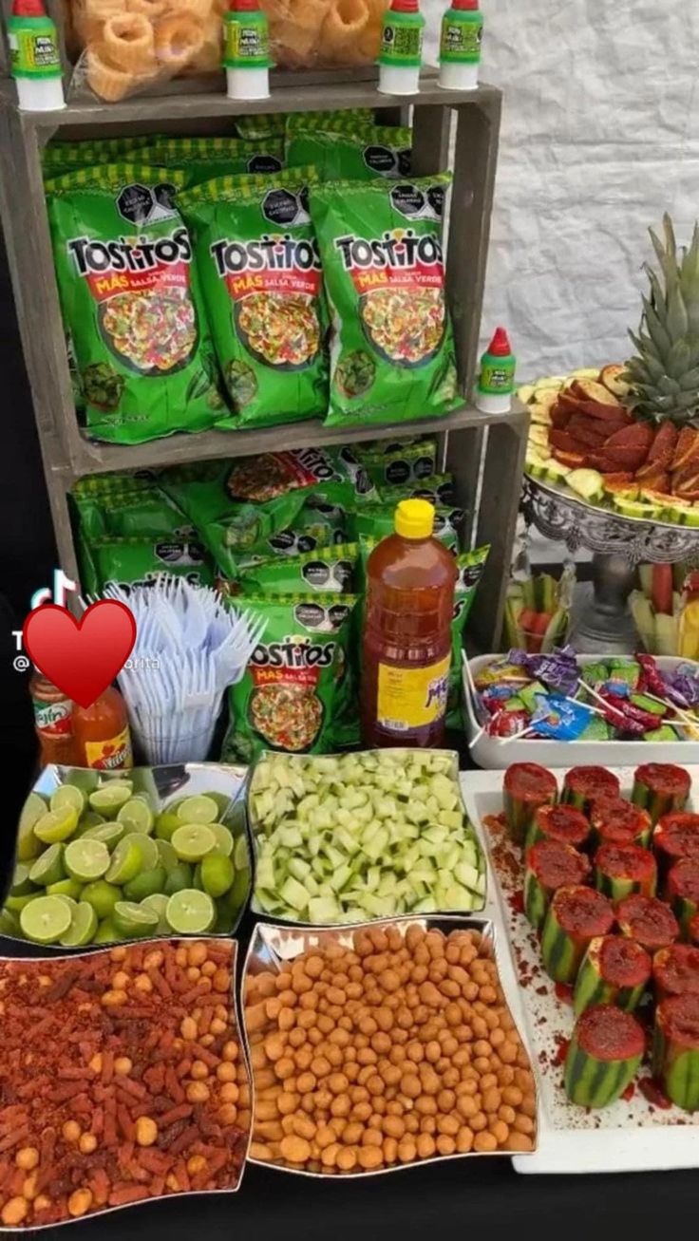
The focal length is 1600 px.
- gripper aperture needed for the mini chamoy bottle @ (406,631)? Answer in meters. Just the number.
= 0.09
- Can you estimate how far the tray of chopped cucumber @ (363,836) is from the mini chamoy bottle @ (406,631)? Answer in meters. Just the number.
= 0.22
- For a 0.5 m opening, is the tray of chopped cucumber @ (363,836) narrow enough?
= Yep
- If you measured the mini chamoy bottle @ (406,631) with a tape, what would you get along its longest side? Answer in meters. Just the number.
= 0.25
